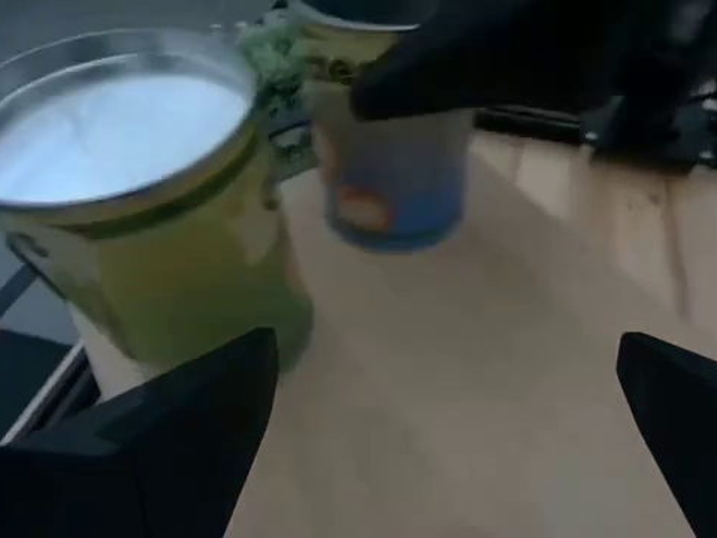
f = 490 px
Question: To get the green can at x=136, y=195 out of the picture by the longest sideways route, do I slide it right or left?
Answer: right

Question: Which way do you tap the blue can at x=389, y=165, left or right in this view, to open the gap between it and the green can at x=136, y=195?
Answer: right

Question: If a depth cutoff kept only the closer of the green can at x=136, y=195 and the blue can at x=389, y=165, would the green can at x=136, y=195 be cut out?
Answer: no

Question: With focus locked on the blue can at x=389, y=165, does the green can at x=136, y=195 sit in front of the focus or behind the focus?
Answer: in front of the focus

